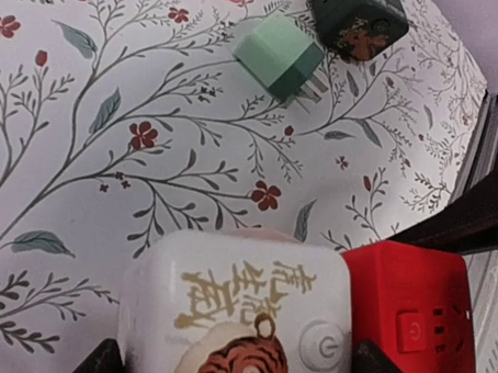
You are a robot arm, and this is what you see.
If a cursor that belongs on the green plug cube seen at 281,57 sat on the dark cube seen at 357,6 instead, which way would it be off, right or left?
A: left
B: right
B

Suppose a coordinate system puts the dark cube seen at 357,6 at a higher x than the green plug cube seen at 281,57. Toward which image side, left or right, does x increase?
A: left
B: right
B

